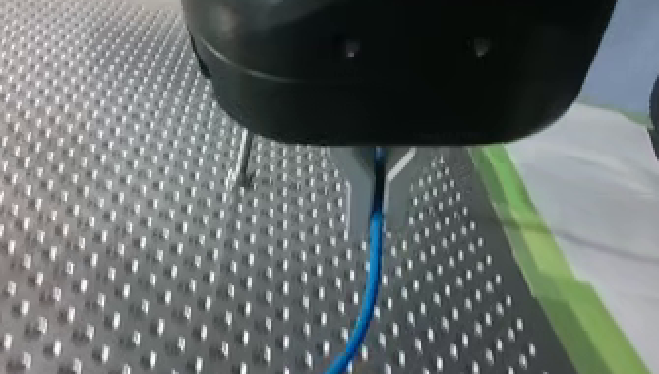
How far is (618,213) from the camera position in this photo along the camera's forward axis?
54.2cm

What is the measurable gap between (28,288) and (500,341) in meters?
0.245

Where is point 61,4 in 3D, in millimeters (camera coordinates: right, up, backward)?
(-274, 186, -618)

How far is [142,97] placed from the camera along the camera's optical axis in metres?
0.481

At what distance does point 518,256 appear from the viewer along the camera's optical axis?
0.414 m

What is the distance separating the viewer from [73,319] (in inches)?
10.65

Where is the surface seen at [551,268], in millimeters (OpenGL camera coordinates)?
(154, -57, -414)

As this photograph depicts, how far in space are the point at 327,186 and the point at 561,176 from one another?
267 millimetres

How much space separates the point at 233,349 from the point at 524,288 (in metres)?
0.200

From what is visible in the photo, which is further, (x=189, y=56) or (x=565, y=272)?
(x=189, y=56)

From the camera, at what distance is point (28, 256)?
0.297 metres

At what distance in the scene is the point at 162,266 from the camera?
0.315 metres

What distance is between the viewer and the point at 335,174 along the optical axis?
1.481 feet

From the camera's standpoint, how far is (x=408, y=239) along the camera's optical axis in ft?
1.306

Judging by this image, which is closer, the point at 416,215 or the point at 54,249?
the point at 54,249

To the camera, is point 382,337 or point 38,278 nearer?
point 38,278

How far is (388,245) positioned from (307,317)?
97 mm
